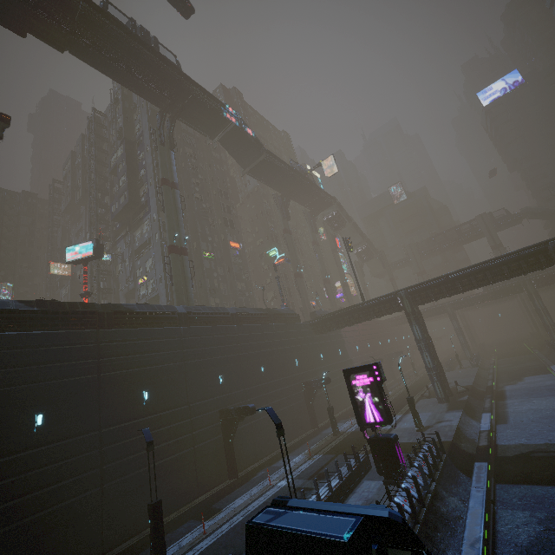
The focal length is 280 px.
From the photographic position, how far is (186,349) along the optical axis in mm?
22547

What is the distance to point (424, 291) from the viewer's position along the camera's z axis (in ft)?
99.3

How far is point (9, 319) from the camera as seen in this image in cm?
1543

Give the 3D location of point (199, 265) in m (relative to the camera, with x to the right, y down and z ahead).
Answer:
(-11.28, -1.70, 40.34)

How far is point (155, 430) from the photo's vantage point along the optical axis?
18484 mm

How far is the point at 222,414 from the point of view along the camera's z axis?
22250 mm

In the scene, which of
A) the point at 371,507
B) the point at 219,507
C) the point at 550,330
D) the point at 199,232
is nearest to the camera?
the point at 371,507

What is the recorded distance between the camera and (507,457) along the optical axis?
16.9m

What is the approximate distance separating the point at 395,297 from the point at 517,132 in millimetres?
78520

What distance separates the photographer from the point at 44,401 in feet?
49.0

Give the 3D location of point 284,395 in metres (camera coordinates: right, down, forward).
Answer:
(0.78, 12.46, 29.20)

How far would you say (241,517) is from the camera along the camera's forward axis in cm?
1498

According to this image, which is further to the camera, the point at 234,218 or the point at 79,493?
the point at 234,218

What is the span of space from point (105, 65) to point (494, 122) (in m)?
95.1

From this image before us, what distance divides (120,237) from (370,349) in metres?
48.3

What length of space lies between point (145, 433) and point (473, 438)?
2215cm

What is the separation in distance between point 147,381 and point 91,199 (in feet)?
135

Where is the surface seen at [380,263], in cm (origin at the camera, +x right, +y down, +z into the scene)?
(2872, -400, 7756)

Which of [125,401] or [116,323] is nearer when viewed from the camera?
[125,401]

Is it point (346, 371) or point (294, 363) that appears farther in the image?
point (294, 363)

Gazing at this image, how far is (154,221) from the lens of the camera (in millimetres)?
37938

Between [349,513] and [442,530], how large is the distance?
11.0 meters

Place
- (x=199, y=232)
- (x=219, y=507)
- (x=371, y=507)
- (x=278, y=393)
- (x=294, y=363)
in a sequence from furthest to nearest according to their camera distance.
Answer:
1. (x=199, y=232)
2. (x=294, y=363)
3. (x=278, y=393)
4. (x=219, y=507)
5. (x=371, y=507)
